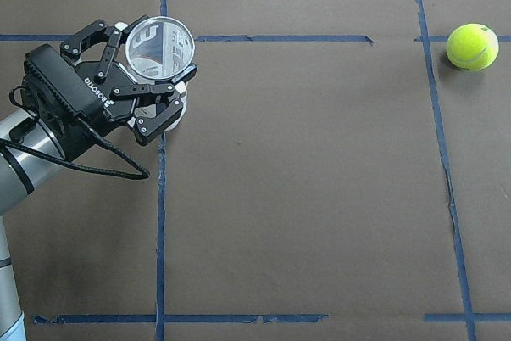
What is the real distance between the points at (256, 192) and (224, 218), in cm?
5.9
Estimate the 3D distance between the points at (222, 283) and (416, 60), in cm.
44.1
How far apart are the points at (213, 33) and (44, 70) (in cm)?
41.7
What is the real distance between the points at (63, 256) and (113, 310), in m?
0.096
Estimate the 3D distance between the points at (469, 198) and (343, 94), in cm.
22.1
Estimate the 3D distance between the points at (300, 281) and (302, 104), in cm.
24.7
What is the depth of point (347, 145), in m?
0.842
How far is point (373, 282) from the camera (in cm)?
77.3
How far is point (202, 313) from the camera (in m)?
0.760
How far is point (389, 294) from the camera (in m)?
0.767
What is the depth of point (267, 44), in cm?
89.4
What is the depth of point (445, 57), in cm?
88.3
